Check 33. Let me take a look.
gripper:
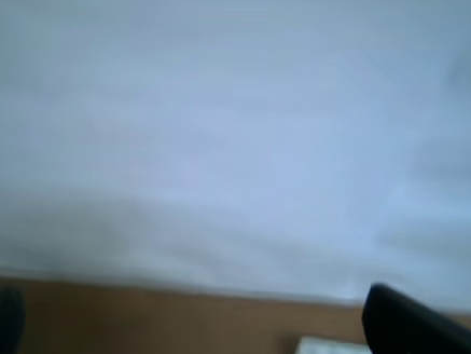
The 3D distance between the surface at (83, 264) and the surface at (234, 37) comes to 47 cm.
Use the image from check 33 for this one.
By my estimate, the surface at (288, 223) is 55 cm from the camera.
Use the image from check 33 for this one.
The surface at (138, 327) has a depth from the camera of 59 cm.
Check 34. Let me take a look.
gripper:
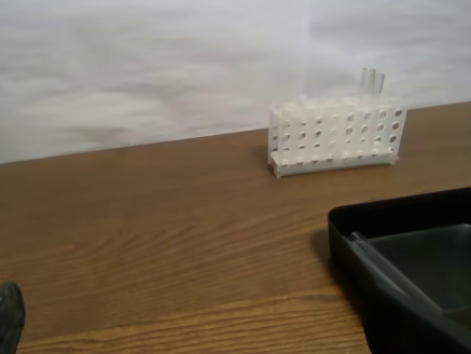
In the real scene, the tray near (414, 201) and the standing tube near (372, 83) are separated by 29 cm, point to point.
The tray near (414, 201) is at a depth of 38 cm.
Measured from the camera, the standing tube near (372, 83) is 61 cm away.
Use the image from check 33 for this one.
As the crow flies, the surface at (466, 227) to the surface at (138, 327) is 54 cm.
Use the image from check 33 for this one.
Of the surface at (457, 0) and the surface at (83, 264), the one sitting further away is the surface at (83, 264).
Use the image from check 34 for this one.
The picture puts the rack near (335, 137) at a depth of 50 cm.
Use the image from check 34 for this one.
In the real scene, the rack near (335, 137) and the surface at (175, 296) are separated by 31 cm, point to point.
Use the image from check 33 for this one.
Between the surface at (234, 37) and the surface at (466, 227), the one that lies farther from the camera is the surface at (466, 227).
